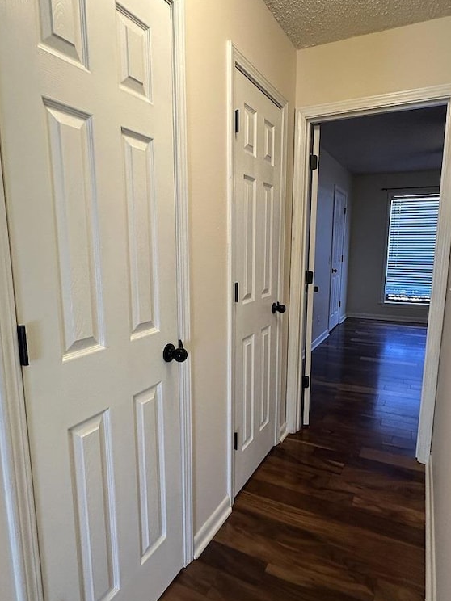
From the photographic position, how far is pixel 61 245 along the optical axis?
0.96 meters

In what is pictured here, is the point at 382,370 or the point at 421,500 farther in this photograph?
the point at 382,370

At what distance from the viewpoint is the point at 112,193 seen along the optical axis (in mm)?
1100

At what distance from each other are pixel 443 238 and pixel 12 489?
2.34m

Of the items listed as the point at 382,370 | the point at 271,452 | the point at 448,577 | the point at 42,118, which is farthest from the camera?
the point at 382,370

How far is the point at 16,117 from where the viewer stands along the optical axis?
2.73 ft

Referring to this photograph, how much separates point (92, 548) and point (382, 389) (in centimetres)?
305

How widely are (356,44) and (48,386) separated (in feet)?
8.04

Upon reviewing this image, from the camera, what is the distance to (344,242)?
6.60 metres

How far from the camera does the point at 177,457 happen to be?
147cm

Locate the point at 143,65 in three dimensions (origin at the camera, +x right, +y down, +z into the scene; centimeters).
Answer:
(-25, -72, 119)

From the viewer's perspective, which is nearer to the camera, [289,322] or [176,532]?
[176,532]

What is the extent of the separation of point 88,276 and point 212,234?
2.27 feet

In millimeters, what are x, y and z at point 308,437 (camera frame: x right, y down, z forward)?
(591, 977, 2640)

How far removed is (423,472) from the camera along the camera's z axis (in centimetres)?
223

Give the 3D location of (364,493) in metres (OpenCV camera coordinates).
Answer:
(0.77, 1.07, 2.04)

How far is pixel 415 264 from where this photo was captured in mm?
6574

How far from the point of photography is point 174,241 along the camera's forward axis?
1.38 m

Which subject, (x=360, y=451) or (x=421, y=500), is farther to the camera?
(x=360, y=451)

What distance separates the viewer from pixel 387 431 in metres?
2.71

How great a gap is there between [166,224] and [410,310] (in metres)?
6.35

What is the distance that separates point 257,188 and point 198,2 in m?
0.81

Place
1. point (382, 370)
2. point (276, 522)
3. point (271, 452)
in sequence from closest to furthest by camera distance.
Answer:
point (276, 522) < point (271, 452) < point (382, 370)
